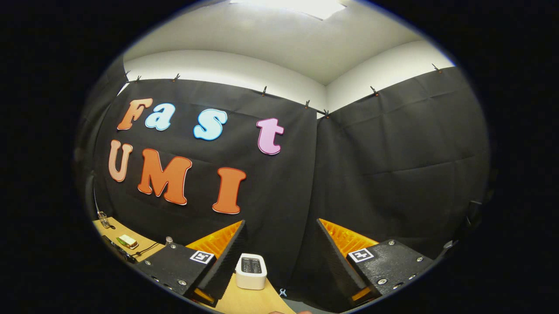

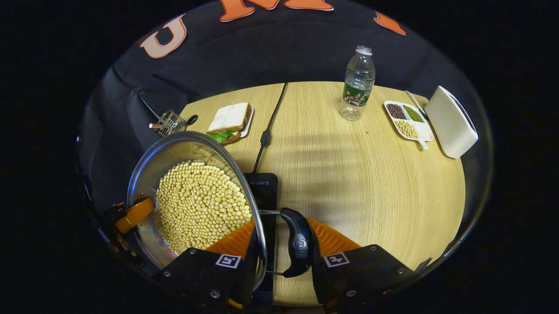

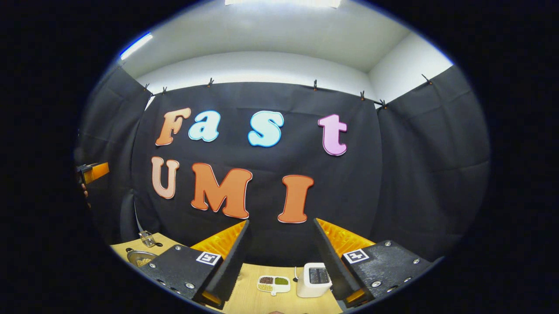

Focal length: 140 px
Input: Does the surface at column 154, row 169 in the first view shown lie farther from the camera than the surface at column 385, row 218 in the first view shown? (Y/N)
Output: Y
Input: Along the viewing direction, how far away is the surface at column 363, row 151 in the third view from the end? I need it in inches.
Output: 26.0 inches
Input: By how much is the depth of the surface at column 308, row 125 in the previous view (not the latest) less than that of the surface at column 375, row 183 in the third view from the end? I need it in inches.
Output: 9.3 inches
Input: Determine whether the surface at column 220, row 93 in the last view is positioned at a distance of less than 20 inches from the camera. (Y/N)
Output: N
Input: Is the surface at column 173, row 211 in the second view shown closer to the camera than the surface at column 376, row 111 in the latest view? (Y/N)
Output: Y
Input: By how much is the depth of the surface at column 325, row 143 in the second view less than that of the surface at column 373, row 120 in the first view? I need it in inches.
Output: 12.8 inches
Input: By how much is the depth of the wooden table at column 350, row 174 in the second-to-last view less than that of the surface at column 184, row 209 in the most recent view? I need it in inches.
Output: 15.1 inches
